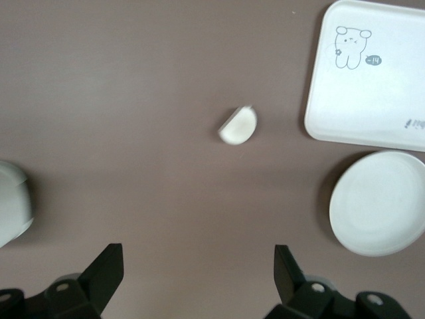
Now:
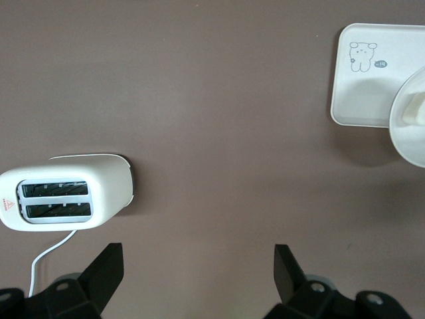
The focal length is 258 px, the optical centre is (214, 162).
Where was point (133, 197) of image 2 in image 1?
[31, 221]
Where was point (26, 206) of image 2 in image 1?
out of view
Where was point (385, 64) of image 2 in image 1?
[379, 61]
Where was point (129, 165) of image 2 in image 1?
[25, 178]
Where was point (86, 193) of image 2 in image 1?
out of view
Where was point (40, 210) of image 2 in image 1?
out of view
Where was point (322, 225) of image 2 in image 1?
hidden
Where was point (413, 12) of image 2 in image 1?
out of view
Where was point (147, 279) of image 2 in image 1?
out of view
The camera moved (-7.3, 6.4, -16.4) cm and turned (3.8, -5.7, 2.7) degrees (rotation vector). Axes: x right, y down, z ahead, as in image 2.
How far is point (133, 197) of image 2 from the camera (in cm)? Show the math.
In image 1: (31, 221)
Lens distortion: small
With the camera's turn undone = (31, 221) rotated by (-3.8, 5.7, -2.7) degrees = (67, 243)
Shift in x = 67 - 133 = -66 px
Pixels from centre = 67 - 214 = -147 px
Depth = (focal length * move right - pixels from centre * move ahead) / shift = (258 * (-7.3) - (-147) * (-16.4)) / (-66) = (-1883.4 - 2410.8) / (-66) = -4294.2 / (-66) = 65.1 cm
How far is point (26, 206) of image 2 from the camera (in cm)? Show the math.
In image 1: out of view, so can't triangulate
Depth by eye ≈ 50.5 cm
